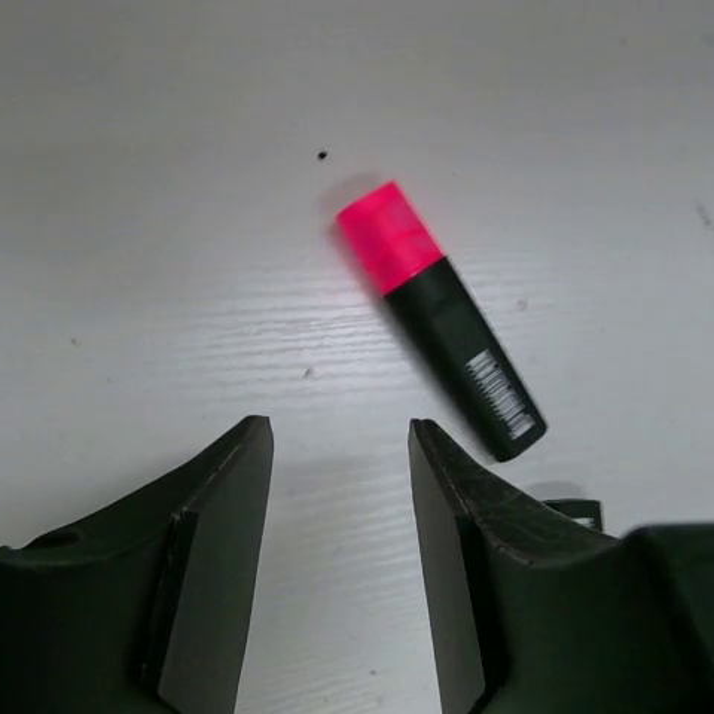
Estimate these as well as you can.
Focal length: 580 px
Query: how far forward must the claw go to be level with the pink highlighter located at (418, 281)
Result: 6.3 cm
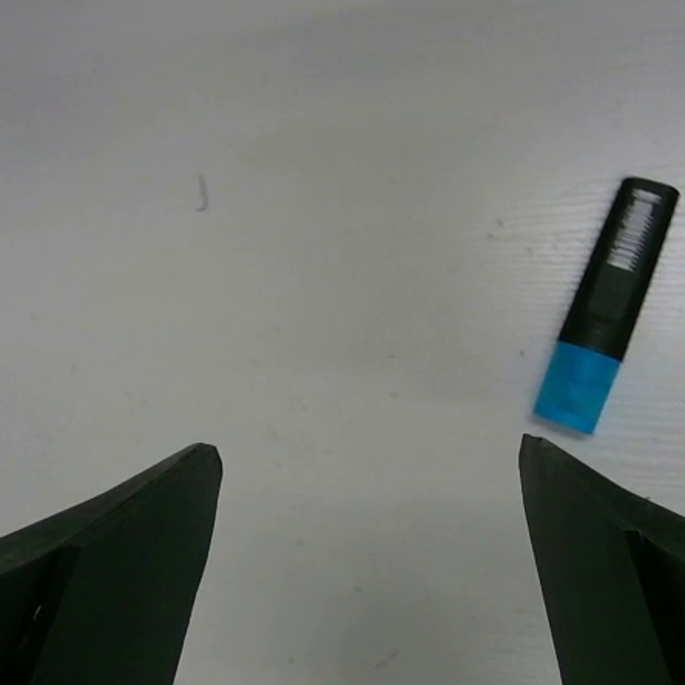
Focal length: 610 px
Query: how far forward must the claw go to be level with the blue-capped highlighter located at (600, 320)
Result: 9.1 cm
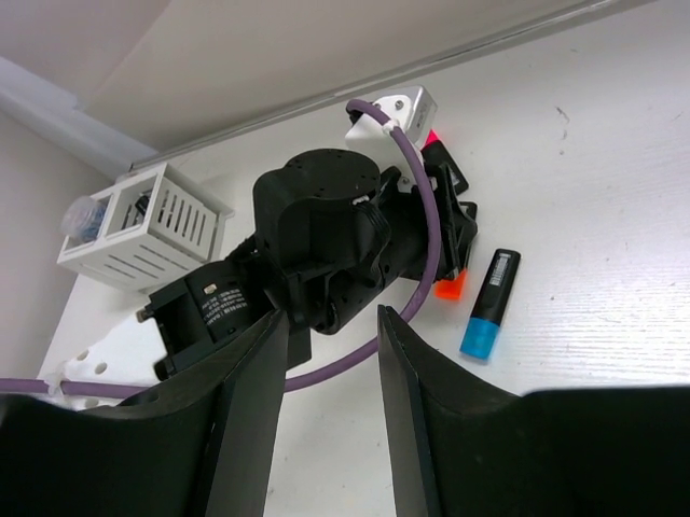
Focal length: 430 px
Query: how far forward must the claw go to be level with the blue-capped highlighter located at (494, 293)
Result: 14.2 cm
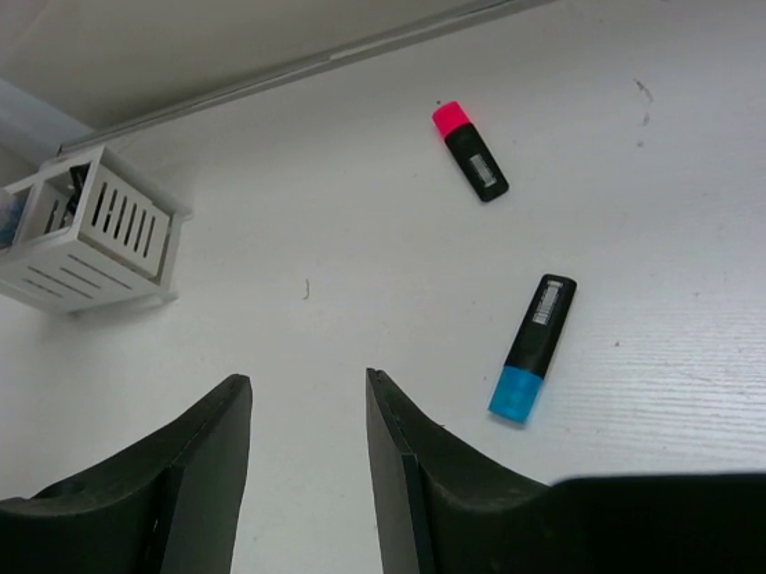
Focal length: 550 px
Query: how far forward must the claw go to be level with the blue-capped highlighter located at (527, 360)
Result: 12.5 cm
